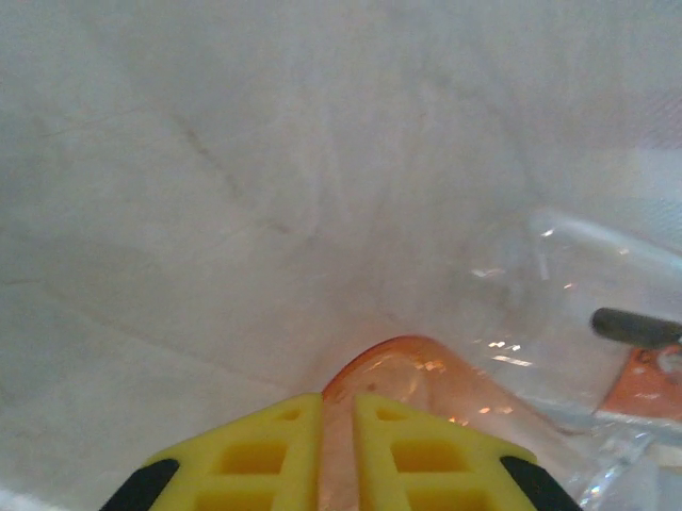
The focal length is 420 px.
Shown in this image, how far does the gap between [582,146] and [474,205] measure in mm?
130

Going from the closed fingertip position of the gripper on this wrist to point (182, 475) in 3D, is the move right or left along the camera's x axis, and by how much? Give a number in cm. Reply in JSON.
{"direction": "left", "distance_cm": 2.2}

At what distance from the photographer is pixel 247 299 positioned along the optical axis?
136 mm

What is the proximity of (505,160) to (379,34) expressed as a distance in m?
0.107

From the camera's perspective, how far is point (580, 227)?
0.303 metres

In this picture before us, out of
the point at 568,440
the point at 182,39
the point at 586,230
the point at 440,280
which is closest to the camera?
the point at 182,39

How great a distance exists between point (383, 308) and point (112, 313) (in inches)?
4.15

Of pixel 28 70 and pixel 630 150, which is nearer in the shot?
pixel 28 70

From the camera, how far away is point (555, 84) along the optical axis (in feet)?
0.797

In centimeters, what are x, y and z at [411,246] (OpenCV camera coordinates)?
(3.4, -0.5, 18.4)

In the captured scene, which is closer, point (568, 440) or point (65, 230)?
point (65, 230)

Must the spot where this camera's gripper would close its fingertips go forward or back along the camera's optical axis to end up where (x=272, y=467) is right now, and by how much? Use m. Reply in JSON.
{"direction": "back", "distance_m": 0.021}

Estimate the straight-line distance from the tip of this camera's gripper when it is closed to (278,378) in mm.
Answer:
61

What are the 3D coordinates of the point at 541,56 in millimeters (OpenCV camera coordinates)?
(114, -110, 228)

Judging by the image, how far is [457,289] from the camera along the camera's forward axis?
0.214 m

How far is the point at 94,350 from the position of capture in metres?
0.109

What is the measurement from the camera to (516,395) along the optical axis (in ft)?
0.917

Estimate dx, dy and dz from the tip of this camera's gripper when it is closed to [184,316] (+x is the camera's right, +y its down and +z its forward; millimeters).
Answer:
(-45, -18, 30)

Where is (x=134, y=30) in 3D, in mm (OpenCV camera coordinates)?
(-49, -56, 102)

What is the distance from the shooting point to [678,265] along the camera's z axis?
1.743ft

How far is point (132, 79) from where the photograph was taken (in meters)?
0.103

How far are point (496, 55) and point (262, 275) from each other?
0.516ft

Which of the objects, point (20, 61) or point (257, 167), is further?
point (257, 167)

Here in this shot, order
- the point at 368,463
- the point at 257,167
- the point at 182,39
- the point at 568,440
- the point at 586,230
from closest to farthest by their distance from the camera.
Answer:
the point at 368,463, the point at 182,39, the point at 257,167, the point at 586,230, the point at 568,440

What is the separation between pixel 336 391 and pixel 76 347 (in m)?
0.097

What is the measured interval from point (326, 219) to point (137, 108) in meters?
0.070

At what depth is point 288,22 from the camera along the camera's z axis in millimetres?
128
